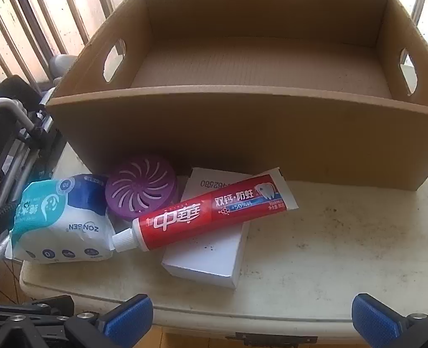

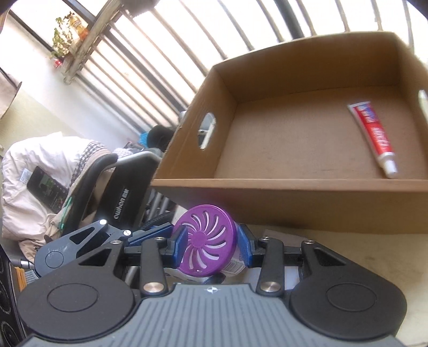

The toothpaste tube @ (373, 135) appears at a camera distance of 20 cm.
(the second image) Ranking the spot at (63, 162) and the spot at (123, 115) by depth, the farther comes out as the spot at (123, 115).
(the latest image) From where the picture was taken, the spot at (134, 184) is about 53 cm away.
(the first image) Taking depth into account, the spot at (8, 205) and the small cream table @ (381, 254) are 54 cm apart.
